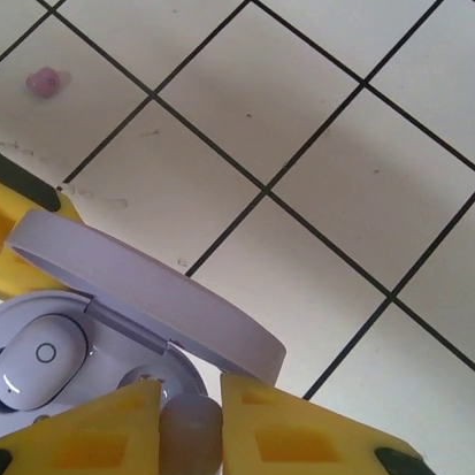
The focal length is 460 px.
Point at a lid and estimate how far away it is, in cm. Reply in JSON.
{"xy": [132, 284], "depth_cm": 7.9}
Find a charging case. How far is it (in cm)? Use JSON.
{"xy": [186, 319], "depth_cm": 8.2}
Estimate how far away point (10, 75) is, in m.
0.313
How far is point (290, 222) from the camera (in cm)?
28.5
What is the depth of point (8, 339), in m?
0.100
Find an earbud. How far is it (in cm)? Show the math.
Position in the image: (36, 365)
Edges: (0, 400), (77, 324)
Size in pixels = sqrt((77 - 0)**2 + (400 - 324)**2) = 108 px
Actual size ~ 2.2 cm
Depth = focal length * actual size / size in pixels = 460 * 2.2 / 108 = 9.4 cm
